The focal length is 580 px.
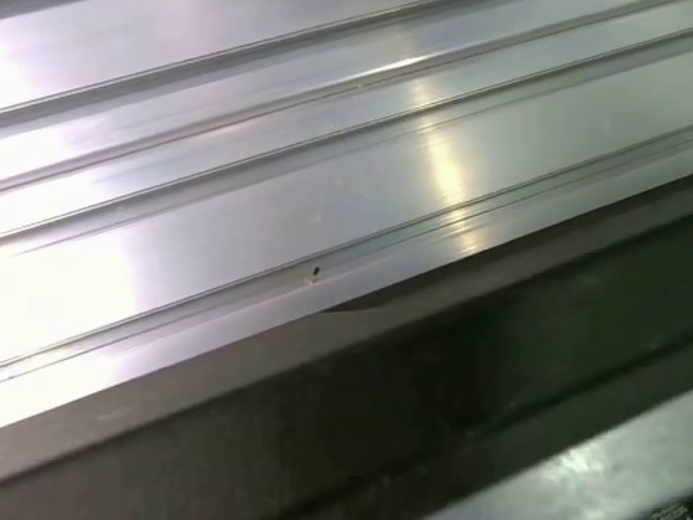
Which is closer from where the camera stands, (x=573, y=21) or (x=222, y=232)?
(x=222, y=232)

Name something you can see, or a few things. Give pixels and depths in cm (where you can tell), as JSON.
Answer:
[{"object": "table slats", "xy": [364, 119], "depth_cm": 21.0}, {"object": "case wall", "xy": [364, 413]}]

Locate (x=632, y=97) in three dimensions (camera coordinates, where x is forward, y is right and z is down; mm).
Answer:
(220, 113, -64)

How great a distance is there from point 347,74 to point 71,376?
0.139 metres

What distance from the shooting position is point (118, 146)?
0.202 meters

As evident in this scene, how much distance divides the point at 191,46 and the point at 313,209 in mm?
72

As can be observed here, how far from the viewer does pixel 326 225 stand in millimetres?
206

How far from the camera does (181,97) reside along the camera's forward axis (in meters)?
0.206

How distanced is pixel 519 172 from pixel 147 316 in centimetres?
14.1

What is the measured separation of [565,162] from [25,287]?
194 millimetres

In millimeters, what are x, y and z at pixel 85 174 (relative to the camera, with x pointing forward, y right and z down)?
(200, -86, -29)

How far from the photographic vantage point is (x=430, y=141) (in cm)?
21.2

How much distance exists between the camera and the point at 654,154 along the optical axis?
0.718ft

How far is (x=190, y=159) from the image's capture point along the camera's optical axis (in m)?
0.205

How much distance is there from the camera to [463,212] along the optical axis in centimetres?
21.1

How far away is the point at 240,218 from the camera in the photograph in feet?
0.668
